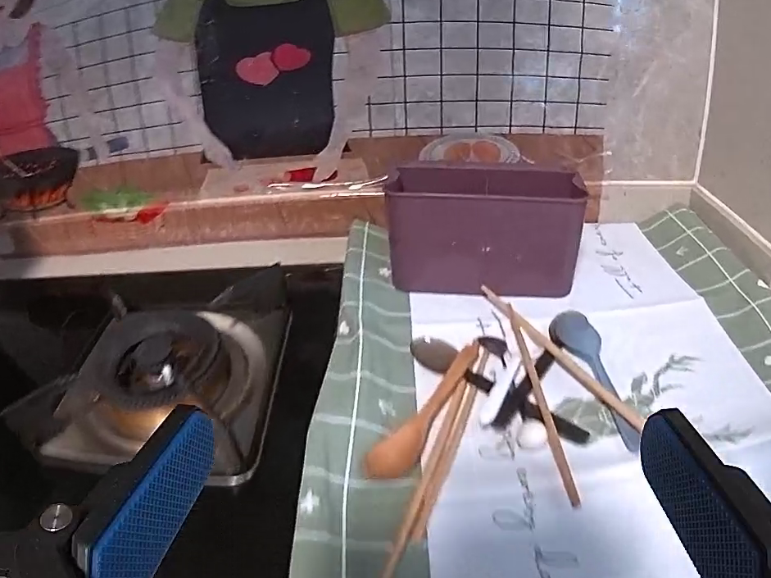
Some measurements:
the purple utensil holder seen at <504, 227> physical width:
4.9 in
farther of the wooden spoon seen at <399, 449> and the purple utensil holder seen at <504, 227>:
The purple utensil holder
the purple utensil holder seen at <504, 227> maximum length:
7.0 in
